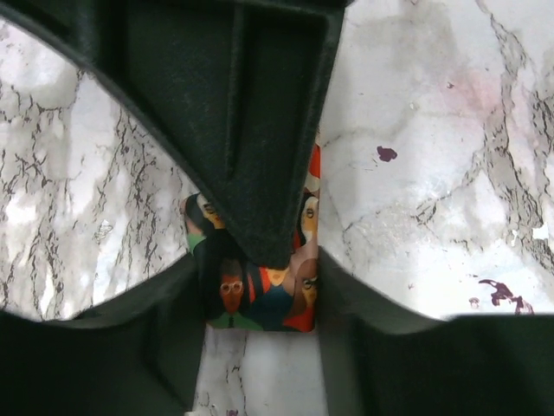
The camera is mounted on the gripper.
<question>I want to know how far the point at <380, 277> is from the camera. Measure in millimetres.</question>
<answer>150mm</answer>
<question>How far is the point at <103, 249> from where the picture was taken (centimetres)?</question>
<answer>16.1cm</answer>
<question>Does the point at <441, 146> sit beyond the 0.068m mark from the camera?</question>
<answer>Yes</answer>
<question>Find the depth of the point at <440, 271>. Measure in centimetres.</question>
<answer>14.9cm</answer>
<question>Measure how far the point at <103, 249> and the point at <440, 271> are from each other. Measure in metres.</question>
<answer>0.156m</answer>
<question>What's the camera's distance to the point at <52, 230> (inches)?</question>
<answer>6.5in</answer>
